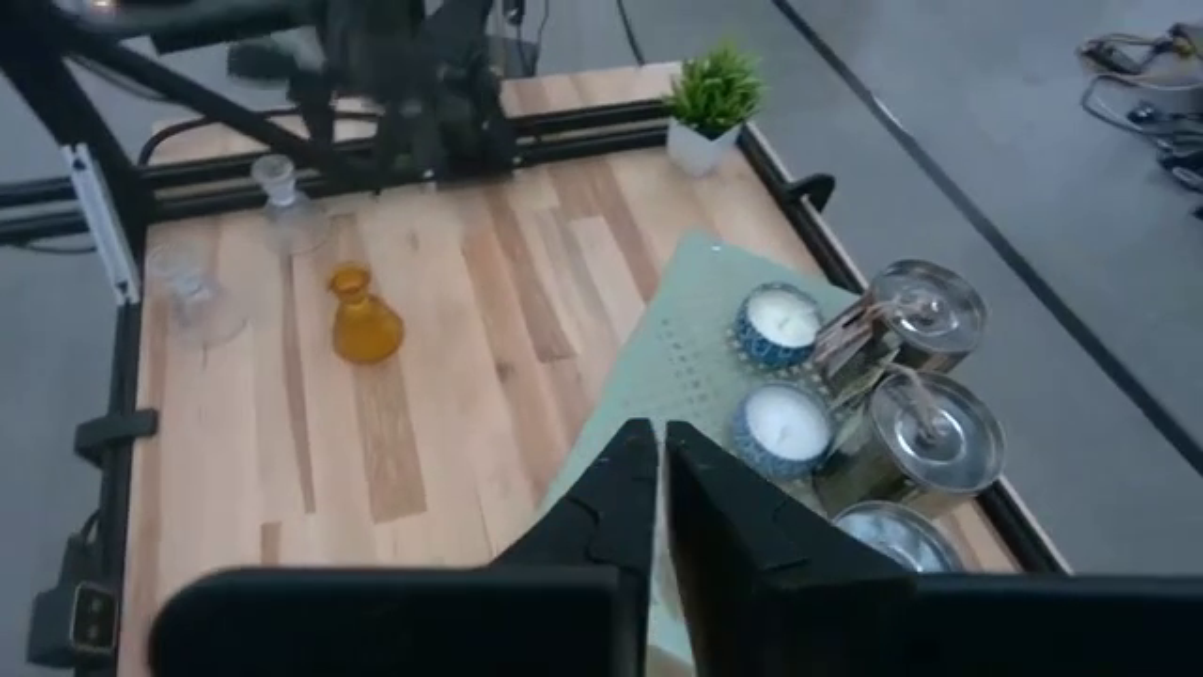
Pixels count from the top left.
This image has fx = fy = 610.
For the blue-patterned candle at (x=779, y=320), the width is 6cm.
